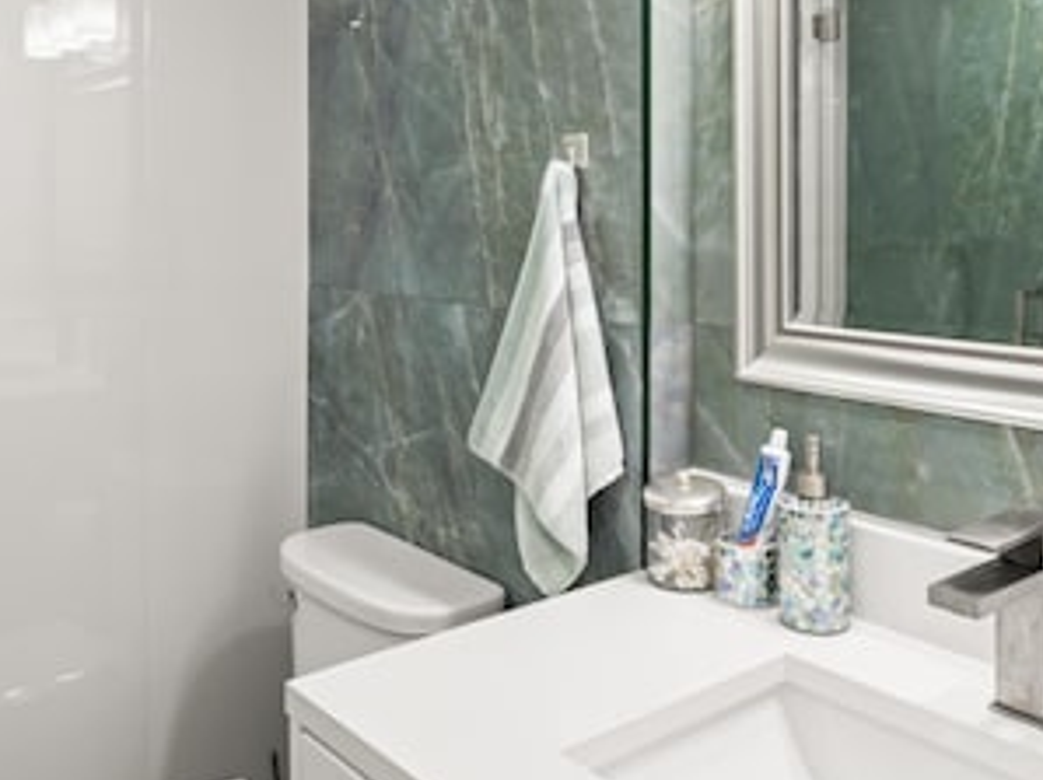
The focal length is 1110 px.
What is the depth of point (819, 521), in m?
1.191
